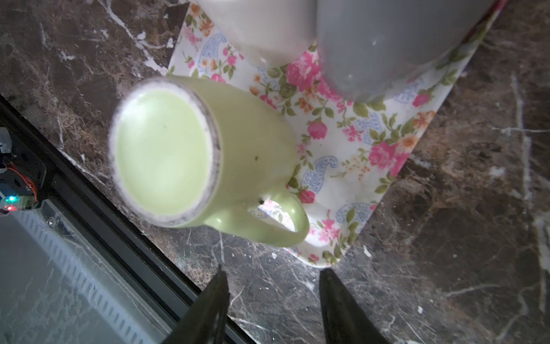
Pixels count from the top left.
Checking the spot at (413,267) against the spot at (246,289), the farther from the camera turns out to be the spot at (246,289).
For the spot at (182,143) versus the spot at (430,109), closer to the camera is the spot at (182,143).
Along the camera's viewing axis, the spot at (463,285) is 14.5 centimeters out.
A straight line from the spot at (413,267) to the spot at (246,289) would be 15.2 centimeters long.
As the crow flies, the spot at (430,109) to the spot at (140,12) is 28.6 centimeters.
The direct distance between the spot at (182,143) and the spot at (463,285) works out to 21.3 centimeters.
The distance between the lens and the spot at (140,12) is 20.5 centimeters.
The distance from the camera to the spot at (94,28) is 22.4 centimeters.
